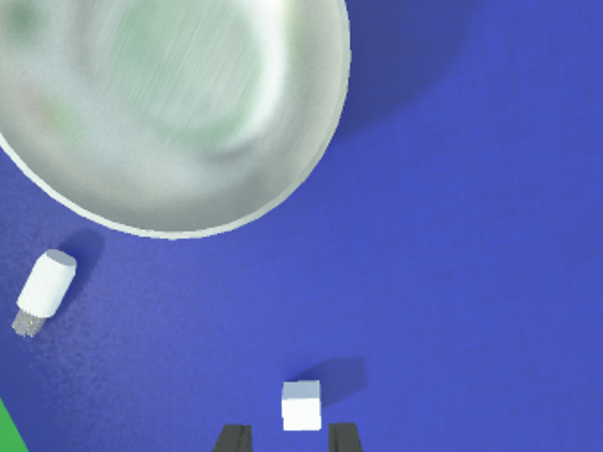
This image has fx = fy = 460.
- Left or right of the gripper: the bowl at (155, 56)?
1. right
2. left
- 2
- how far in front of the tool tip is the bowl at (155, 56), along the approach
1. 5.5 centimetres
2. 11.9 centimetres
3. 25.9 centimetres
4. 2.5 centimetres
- 2
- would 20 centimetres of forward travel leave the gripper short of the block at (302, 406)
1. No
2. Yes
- 1
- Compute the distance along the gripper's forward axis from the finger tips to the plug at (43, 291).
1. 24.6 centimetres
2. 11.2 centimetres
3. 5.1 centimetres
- 2
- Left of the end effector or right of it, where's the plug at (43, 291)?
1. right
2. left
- 2
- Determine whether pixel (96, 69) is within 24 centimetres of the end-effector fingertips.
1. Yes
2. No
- 1
